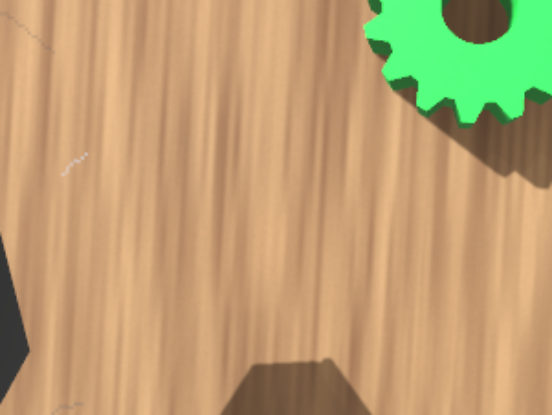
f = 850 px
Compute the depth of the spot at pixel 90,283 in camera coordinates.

15 cm

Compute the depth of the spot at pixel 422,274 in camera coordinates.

14 cm

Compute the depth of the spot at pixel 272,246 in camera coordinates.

14 cm

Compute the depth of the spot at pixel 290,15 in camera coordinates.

14 cm

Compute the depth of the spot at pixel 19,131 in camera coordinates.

15 cm

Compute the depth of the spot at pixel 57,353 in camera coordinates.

15 cm

